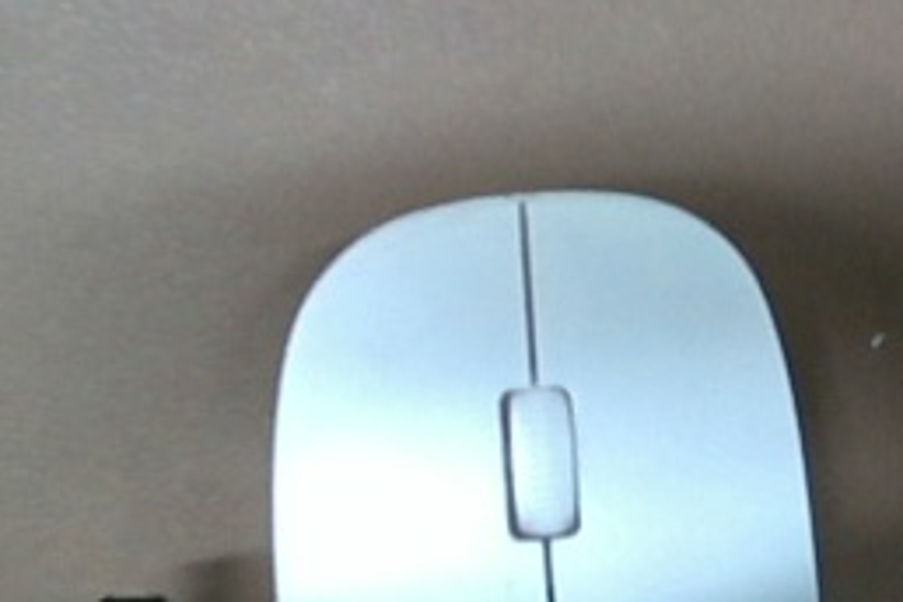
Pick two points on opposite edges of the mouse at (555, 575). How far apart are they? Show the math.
Real span ≈ 5.8 cm
Edges: (273, 588), (815, 564)
Apparent span = √((815 − 273)² + (588 − 564)²) = 543 px
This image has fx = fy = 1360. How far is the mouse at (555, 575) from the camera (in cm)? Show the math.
Depth = focal length × real span ÷ apparent span = 1360 × 5.8 ÷ 543 = 14.5 cm
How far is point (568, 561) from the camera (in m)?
0.145
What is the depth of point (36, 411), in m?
0.160
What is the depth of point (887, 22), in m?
0.167
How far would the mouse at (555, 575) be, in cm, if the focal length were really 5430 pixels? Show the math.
Depth = focal length × real span ÷ apparent span = 5430 × 5.8 ÷ 543 = 58.0 cm
